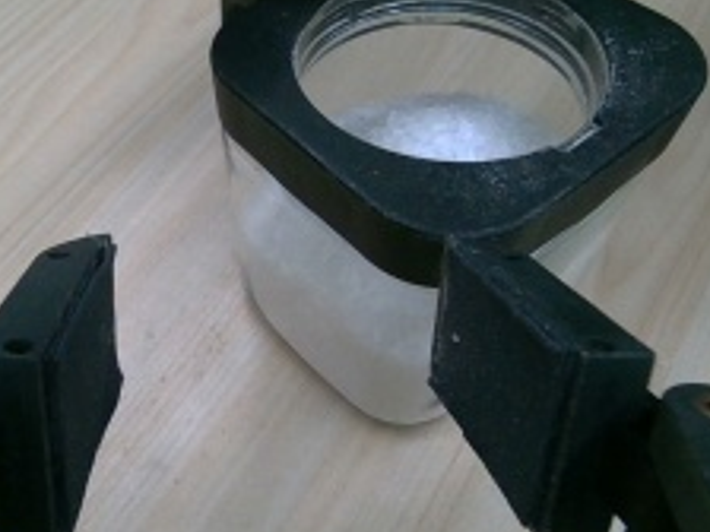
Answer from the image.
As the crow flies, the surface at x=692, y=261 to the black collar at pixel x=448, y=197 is 12.9 centimeters.
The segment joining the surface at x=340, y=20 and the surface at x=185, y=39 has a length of 13.6 centimeters.
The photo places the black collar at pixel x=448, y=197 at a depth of 11.5 centimeters.
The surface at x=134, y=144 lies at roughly 23.2 centimeters from the camera.
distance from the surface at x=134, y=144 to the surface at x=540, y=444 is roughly 19.1 centimeters
